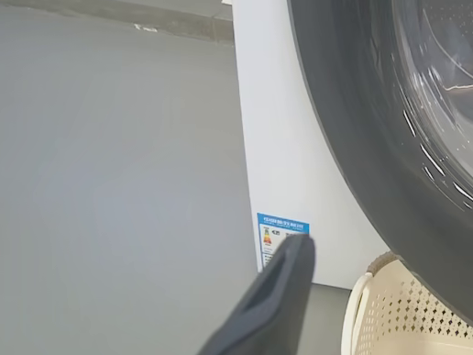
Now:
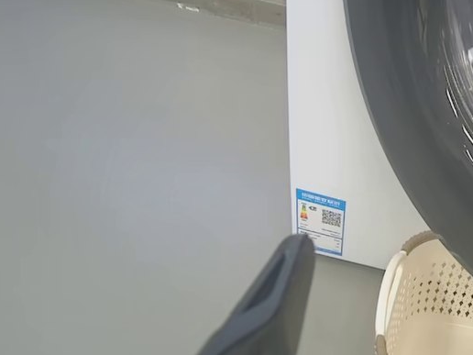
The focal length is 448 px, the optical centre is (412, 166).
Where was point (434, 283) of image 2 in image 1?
[403, 302]
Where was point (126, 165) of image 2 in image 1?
[81, 195]
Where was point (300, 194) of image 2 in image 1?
[261, 218]
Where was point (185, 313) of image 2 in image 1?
[145, 349]
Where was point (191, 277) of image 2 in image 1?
[151, 310]
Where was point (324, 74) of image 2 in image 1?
[279, 96]
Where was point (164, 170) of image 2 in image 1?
[121, 198]
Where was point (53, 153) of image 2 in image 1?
[3, 186]
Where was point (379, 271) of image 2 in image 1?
[346, 293]
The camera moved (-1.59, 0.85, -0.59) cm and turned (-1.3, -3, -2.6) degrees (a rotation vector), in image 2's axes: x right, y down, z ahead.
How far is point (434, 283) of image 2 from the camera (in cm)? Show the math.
Same point in image 1: (403, 302)
Lens distortion: small
With the camera's turn undone = (403, 302) rotated by (1.3, 3, 2.6) degrees = (421, 291)
Parallax in x = 421 - 434 = -13 px
Pixels from centre = 421 - 412 = 9 px
Depth = (focal length × move right - pixels from centre × move ahead) / parallax = (448 × (-1.59) - 9 × (-0.59)) / (-13) = (-712.32 - (-5.31)) / (-13) = -707.01 / (-13) = 54.4 cm
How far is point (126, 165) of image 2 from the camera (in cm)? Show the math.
Same point in image 1: (81, 195)
Lens distortion: too large to triangulate
Estimated depth ≈ 71.2 cm
